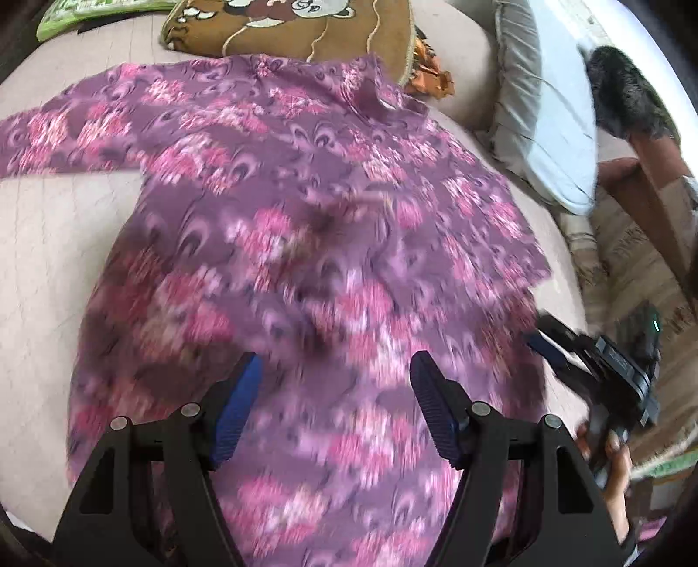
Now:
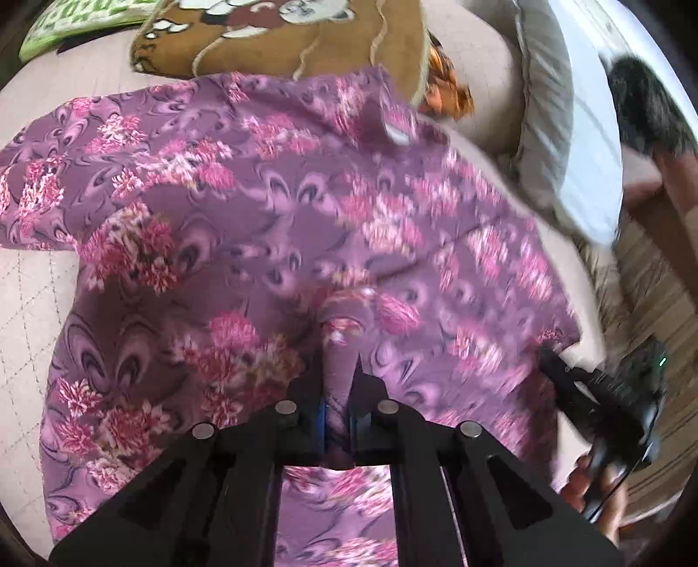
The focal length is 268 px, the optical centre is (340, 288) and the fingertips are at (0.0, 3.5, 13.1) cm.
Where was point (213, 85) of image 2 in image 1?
[243, 62]
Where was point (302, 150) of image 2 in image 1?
[317, 112]
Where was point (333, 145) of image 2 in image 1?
[338, 110]
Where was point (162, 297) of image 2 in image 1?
[220, 195]
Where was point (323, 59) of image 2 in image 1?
[329, 47]
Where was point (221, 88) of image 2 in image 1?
[250, 65]
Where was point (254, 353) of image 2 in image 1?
[289, 234]
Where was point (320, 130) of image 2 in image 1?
[329, 99]
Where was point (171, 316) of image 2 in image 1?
[227, 207]
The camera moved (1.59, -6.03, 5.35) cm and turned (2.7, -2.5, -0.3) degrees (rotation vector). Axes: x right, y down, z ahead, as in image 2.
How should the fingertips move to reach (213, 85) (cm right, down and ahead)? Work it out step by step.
In image 1: (243, 62)
Lens distortion: too large to triangulate
Estimated depth ≈ 16.0 cm
Right of the camera ≈ -10.9 cm
Down from the camera ≈ -17.4 cm
Offset = (right, down, depth) - fingertips = (-10.9, -17.4, 16.0) - (0.0, 3.5, 13.1) = (-10.9, -20.9, 2.9) cm
If I closed now, would that point be between the fingertips? no
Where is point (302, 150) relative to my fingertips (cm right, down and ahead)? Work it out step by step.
In image 1: (317, 112)
Lens distortion: large, but it has little effect on this depth
With the camera's turn undone = (317, 112) rotated by (-2.7, 2.5, 0.3) degrees = (330, 130)
Disparity in x = 330 - 302 = 28 px
Pixels from centre = 330 - 340 = -10 px
Depth = (focal length × move right - pixels from centre × move ahead) / disparity = (268 × 1.59 - (-10) × 5.35) / 28 = (426.12 - (-53.5)) / 28 = 479.62 / 28 = 17.1 cm
Right of the camera ≈ -2.6 cm
Down from the camera ≈ -9.8 cm
Offset = (right, down, depth) - fingertips = (-2.6, -9.8, 17.1) - (0.0, 3.5, 13.1) = (-2.6, -13.3, 4.0) cm
If I closed now, would that point be between the fingertips? no
